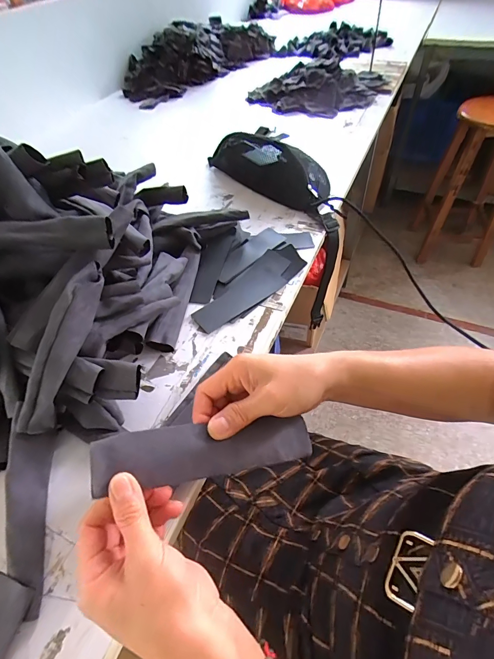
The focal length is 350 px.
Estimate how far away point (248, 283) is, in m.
0.514
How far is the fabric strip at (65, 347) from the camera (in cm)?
34.8
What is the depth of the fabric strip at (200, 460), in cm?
29.4
